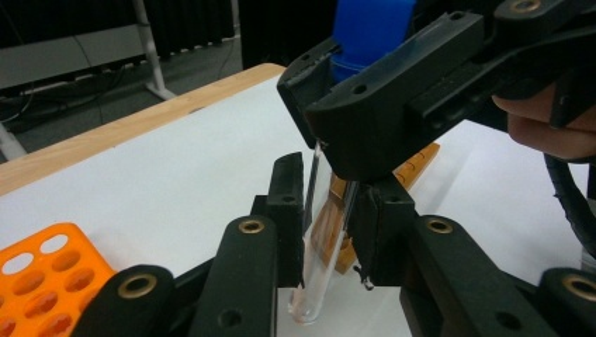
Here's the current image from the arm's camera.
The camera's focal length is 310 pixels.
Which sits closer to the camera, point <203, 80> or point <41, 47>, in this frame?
Point <41, 47>.
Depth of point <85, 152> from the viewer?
0.42m.
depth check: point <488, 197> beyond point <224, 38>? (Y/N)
N.
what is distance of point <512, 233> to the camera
0.32m.
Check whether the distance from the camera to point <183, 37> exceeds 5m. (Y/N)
N.
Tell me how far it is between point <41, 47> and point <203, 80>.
0.84m.
